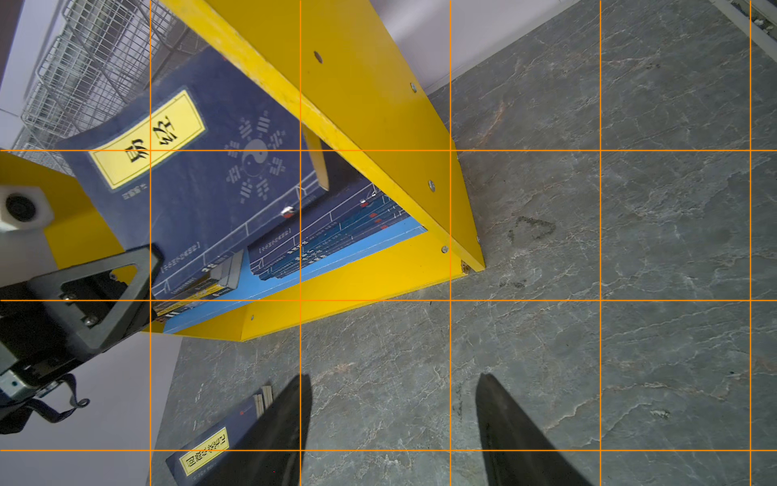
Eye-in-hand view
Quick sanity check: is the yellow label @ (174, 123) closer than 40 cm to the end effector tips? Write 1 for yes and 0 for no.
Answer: 1
